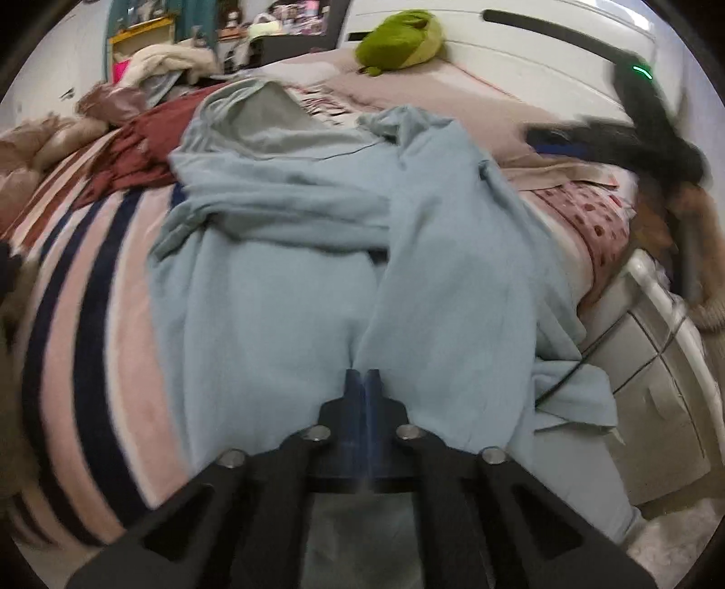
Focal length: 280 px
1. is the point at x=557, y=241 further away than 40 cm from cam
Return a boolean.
False
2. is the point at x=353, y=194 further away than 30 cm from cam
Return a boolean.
False
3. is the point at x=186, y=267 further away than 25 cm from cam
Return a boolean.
False
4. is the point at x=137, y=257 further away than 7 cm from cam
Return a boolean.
True
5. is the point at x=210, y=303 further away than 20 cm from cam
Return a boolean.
False
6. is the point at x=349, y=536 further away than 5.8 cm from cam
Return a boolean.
True
